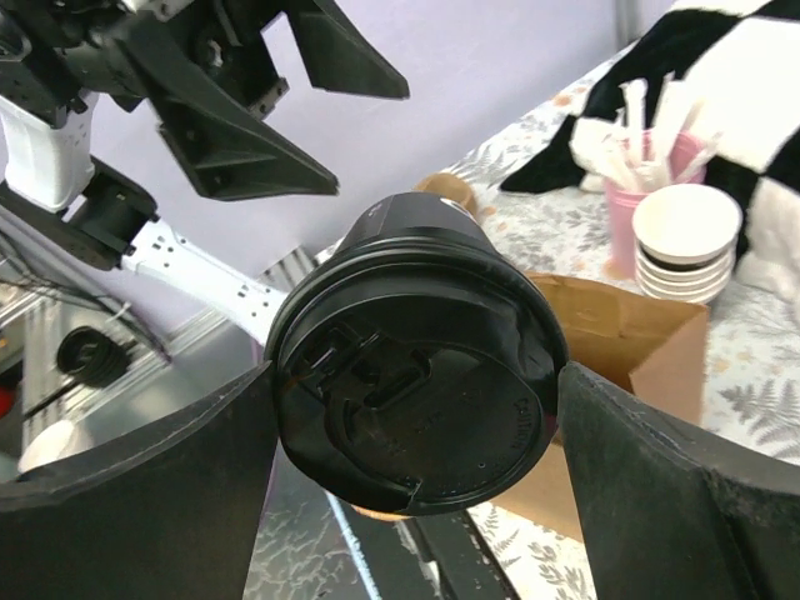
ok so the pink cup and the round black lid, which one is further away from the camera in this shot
pink cup
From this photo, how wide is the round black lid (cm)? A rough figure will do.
8
